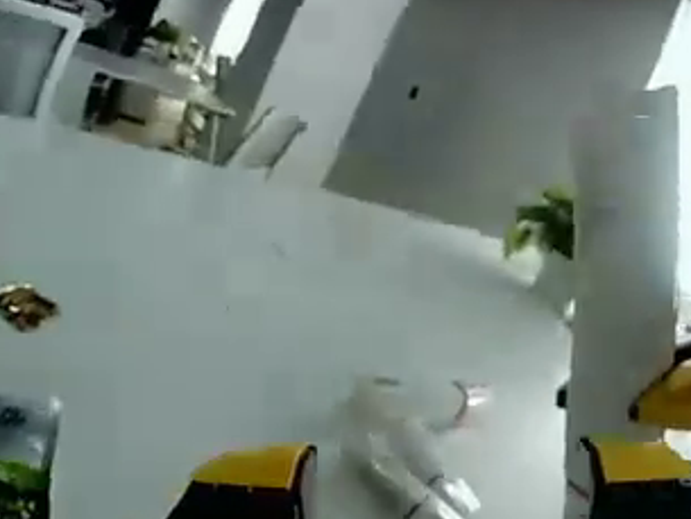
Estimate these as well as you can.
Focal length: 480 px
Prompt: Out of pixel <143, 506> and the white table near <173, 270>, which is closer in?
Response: Pixel <143, 506>

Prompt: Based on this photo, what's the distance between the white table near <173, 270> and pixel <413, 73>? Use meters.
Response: 3.337 m

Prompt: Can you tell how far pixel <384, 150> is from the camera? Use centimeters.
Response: 360.6 cm

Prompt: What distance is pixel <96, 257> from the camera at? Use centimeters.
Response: 52.0 cm

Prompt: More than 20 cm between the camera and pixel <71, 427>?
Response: Yep

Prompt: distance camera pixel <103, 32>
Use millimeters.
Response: 3200 mm

